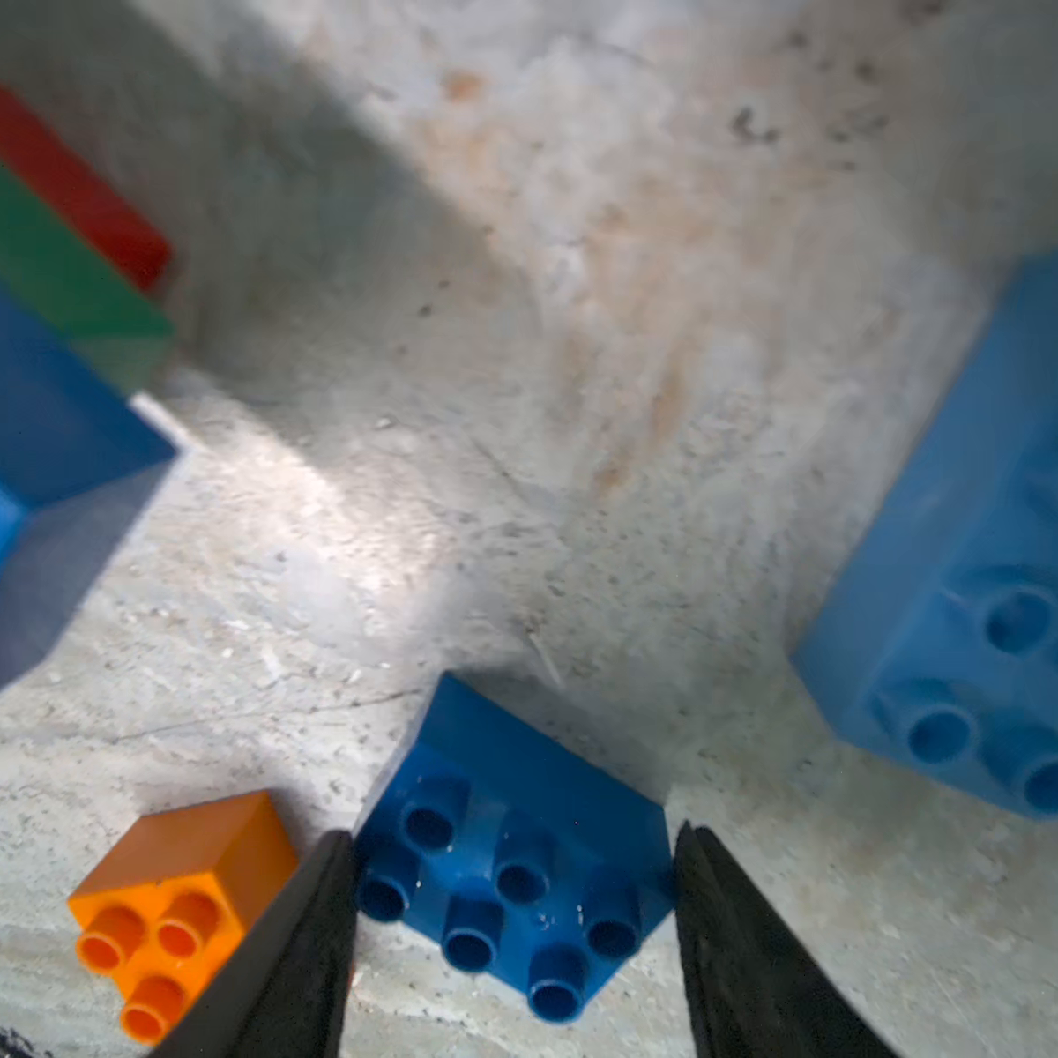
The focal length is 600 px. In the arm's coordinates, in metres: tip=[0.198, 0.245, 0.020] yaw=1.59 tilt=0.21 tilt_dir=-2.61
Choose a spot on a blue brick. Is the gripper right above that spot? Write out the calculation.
Blue brick: pixel (510, 881)
Spot straight below the gripper: (501, 863)
Error right in the image ≈ 0.001 m
Error up in the image ≈ 0.001 m
Image right, in the arm's axes = (cos(yaw), sin(yaw)) = (cos(1.59), sin(1.59)) = (-0.019, 1.000)
Image up, in the arm's axes = (-sin(yaw), cos(yaw)) = (-1.000, -0.019)
Move = error right × image right + error up × image up = 0.001 × (-0.019, 1.000) + 0.001 × (-1.000, -0.019) = (-0.001, 0.001) m
Target = tip + move = (0.198, 0.245) + (-0.001, 0.001) = (0.197, 0.246) m
Distance to move = √((-0.001)² + 0.001²) = 0.001 m
Lined up (within 0.02 m)? 0.001 < 0.02, so yes
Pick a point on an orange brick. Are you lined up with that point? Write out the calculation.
Orange brick: pixel (182, 897)
Spot straight below the gripper: (501, 863)
Error right in the image ≈ -0.056 m
Error up in the image ≈ -0.013 m
Image right, in the arm's axes = (cos(yaw), sin(yaw)) = (cos(1.59), sin(1.59)) = (-0.019, 1.000)
Image up, in the arm's axes = (-sin(yaw), cos(yaw)) = (-1.000, -0.019)
Move = error right × image right + error up × image up = -0.056 × (-0.019, 1.000) + (-0.013) × (-1.000, -0.019) = (0.014, -0.056) m
Target = tip + move = (0.198, 0.245) + (0.014, -0.056) = (0.212, 0.189) m
Distance to move = √(0.014² + (-0.056)²) = 0.058 m
Lined up (within 0.02 m)? 0.058 ≥ 0.02, so no
